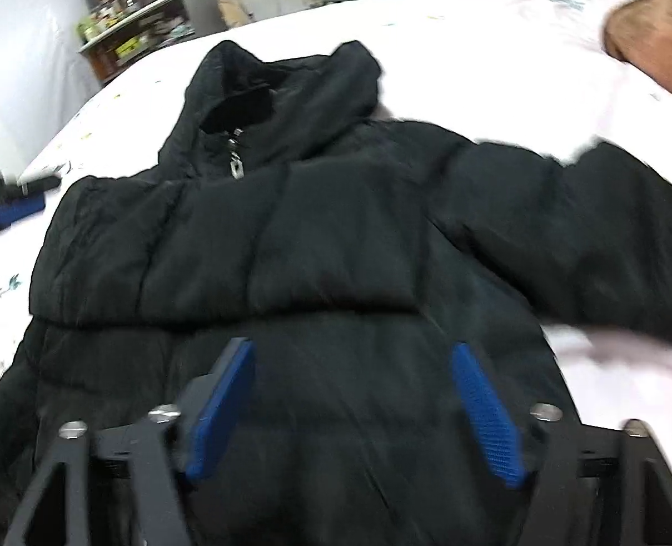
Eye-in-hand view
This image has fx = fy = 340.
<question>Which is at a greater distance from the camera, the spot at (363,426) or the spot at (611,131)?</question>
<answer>The spot at (611,131).</answer>
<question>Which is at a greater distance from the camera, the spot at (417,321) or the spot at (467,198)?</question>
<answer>The spot at (467,198).</answer>
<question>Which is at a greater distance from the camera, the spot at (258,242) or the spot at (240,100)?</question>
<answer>The spot at (240,100).</answer>
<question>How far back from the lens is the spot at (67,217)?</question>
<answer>24.4 centimeters.</answer>
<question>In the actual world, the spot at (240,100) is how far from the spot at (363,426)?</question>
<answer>31.3 centimeters.</answer>
